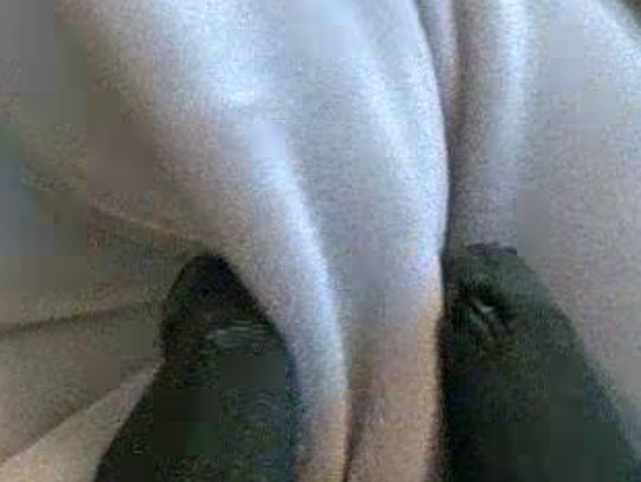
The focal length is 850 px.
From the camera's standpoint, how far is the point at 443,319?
0.08 meters

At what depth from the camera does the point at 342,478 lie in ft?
0.25

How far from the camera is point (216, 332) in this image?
0.240 feet

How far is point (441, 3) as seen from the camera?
0.11m

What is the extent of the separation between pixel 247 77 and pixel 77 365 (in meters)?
0.04

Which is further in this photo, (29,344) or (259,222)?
(29,344)

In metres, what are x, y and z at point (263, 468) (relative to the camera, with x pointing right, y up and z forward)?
(-0.004, -0.017, 0.063)

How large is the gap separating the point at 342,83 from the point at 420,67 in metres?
0.02

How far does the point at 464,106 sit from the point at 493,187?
0.036ft

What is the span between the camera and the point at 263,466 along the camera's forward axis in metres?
0.06

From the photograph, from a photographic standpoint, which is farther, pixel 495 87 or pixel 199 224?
pixel 495 87

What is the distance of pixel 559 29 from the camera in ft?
0.37

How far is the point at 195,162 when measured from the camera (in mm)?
77

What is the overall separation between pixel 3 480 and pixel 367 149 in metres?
0.06

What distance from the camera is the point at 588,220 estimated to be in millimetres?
106

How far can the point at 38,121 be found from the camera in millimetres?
97

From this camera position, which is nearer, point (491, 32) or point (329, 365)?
point (329, 365)

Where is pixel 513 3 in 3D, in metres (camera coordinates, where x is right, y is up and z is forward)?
(0.026, 0.032, 0.113)

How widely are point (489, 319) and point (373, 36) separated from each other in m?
0.04

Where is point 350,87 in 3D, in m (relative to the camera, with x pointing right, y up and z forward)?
(0.003, 0.016, 0.089)

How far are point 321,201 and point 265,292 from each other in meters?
0.01
